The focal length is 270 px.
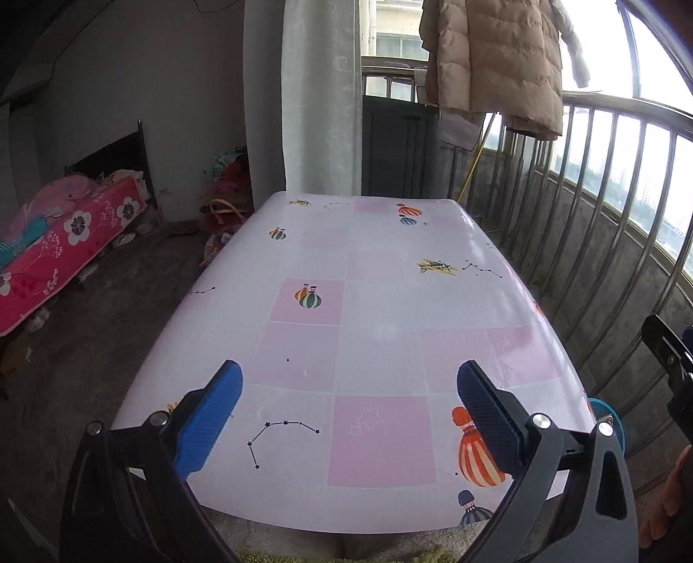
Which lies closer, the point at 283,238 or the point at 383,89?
the point at 283,238

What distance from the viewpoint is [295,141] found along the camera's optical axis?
0.870 m

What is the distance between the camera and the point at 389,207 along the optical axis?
695 millimetres

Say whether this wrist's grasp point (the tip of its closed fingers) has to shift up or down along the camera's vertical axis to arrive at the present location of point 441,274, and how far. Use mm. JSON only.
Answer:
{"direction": "up", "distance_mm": 66}

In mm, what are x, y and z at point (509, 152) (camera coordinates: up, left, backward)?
(917, -1065, -1335)

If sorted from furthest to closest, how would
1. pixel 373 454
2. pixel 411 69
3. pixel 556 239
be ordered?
pixel 411 69
pixel 556 239
pixel 373 454

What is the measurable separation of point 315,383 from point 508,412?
23.2cm

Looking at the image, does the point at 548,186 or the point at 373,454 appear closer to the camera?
the point at 373,454

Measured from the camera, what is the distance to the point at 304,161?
954mm

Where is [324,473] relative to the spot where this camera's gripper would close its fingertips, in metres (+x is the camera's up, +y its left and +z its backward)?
(-0.126, 0.019, -0.067)

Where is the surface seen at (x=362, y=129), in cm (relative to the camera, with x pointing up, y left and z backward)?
(68.0, -6.7, -96.8)

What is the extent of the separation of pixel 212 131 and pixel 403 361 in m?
1.991

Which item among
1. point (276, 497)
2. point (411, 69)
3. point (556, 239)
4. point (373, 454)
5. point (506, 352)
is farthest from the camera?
point (411, 69)

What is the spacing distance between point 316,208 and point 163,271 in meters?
1.291

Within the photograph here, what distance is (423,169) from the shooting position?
1.054 meters

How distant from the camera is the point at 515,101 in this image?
0.574 meters

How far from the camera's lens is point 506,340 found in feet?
1.042

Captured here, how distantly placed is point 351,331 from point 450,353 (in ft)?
0.421

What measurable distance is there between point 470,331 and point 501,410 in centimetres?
28.9

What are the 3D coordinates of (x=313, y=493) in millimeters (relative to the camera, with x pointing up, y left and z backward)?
(-173, 28, -182)

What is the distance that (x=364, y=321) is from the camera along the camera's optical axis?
353 mm

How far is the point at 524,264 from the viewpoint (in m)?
1.244

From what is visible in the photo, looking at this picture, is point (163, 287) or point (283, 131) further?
point (163, 287)

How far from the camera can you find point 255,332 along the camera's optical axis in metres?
0.331

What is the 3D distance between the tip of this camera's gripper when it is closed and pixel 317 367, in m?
0.172

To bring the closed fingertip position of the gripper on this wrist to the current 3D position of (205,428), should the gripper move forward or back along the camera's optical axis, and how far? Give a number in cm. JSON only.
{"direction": "back", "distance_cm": 5.7}

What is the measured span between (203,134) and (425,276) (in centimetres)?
193.9
